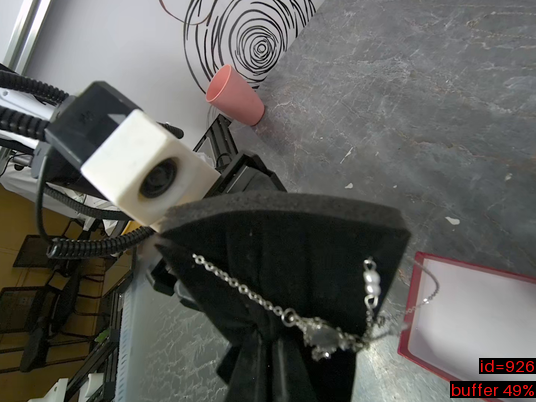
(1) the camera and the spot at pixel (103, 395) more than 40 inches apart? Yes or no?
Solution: No.
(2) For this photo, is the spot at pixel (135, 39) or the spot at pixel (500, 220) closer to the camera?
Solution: The spot at pixel (500, 220).
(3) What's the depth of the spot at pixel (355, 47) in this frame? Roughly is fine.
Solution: 16 inches.
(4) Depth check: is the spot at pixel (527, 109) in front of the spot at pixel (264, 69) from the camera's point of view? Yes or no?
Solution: Yes.
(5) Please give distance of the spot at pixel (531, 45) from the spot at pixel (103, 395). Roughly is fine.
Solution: 34 inches.
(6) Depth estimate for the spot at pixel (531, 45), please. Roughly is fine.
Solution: 9 inches.
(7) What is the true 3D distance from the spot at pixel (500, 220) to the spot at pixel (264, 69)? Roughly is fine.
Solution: 22 inches.
